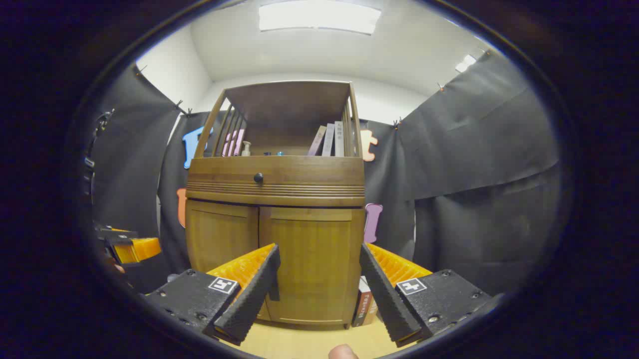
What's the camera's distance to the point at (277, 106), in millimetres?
approx. 709 millimetres
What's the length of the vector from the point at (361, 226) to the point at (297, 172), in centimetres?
approx. 21.9 centimetres
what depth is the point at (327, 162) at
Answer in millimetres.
approx. 409 millimetres
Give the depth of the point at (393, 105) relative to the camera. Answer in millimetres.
approx. 1856 millimetres
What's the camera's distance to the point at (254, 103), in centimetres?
approx. 66.9 centimetres
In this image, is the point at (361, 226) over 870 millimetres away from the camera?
nope
